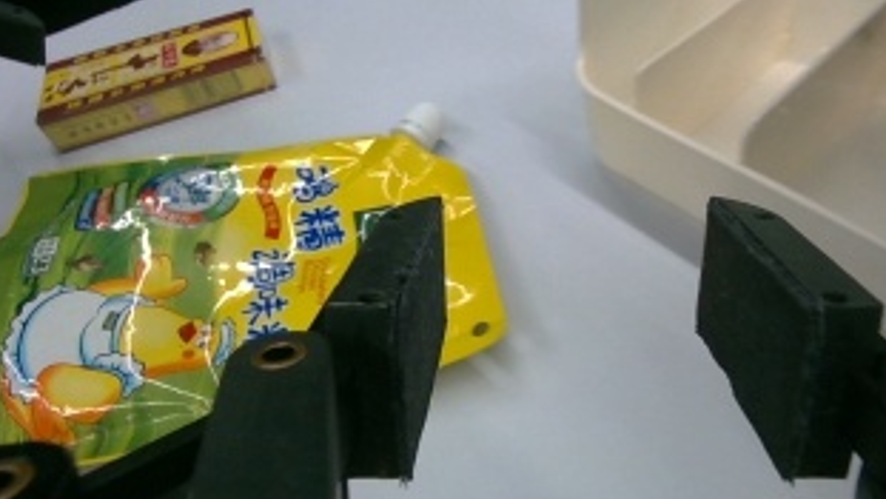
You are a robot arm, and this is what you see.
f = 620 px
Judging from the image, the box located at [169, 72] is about 118 mm long.
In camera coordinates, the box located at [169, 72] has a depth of 340 mm.
